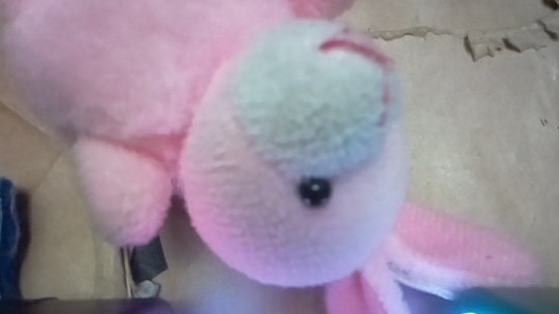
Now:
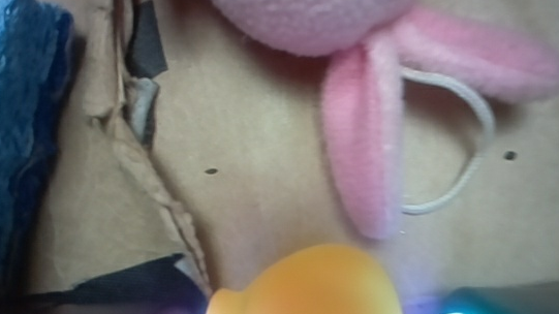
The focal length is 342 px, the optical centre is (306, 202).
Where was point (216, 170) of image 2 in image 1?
out of view
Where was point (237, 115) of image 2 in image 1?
[235, 309]
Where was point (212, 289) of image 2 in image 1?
out of view
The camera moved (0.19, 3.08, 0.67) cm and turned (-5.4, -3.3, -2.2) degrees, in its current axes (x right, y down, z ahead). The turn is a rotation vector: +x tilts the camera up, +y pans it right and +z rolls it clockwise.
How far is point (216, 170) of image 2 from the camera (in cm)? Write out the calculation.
In image 1: out of view, so can't triangulate
Estimated depth ≈ 6.4 cm
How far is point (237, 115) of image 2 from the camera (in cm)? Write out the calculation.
In image 1: (235, 309)
Lens distortion: small
Without the rotation = (235, 309) rotated by (5.4, 3.3, 2.2) degrees = (253, 271)
Disparity in y = 271 - 115 = 156 px
Pixels from centre = 271 - 202 = 69 px
Depth = (focal length * move down - pixels from centre * move ahead) / disparity = (342 * 3.08 - 69 * 0.67) / 156 = (1053.36 - 46.23) / 156 = 1007.13 / 156 = 6.5 cm
